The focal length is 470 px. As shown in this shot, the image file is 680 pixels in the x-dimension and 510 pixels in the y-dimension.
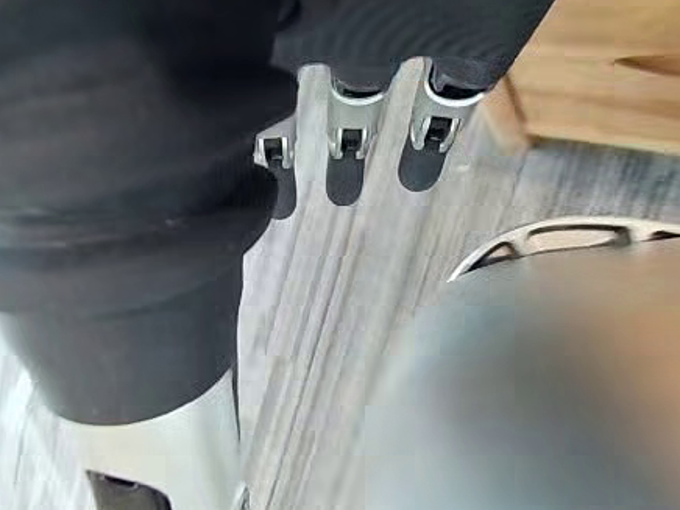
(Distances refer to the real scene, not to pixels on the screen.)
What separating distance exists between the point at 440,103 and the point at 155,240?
4.30 inches

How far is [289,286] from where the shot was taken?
693mm

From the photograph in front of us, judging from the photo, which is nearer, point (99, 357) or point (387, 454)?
point (99, 357)

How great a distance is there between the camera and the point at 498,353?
81 millimetres

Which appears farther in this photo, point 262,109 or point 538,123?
point 538,123

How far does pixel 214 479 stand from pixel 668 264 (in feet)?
0.294

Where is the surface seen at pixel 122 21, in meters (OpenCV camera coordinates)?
(-0.019, -0.020, 0.039)

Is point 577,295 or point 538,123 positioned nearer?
point 577,295

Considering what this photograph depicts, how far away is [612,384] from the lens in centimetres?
6.8

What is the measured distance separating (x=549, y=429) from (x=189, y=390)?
4.8 cm

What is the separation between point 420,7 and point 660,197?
55.1 cm

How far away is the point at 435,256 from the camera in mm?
609

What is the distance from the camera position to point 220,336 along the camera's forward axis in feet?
0.198

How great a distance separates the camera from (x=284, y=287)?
69.6 cm

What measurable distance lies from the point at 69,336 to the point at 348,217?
60.7 cm

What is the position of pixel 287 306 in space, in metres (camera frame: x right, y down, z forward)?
(-0.078, 0.076, 0.694)

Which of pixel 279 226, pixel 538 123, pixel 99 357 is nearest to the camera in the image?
pixel 99 357

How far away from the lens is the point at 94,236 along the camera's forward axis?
4.7 cm

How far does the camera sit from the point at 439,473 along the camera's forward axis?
0.067 meters

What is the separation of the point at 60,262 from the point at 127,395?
0.73 inches

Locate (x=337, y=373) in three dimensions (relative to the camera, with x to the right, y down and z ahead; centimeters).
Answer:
(-0.4, 16.7, 66.8)

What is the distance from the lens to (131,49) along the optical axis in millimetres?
40

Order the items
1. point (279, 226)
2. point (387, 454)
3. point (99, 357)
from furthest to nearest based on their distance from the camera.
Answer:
point (279, 226) → point (387, 454) → point (99, 357)
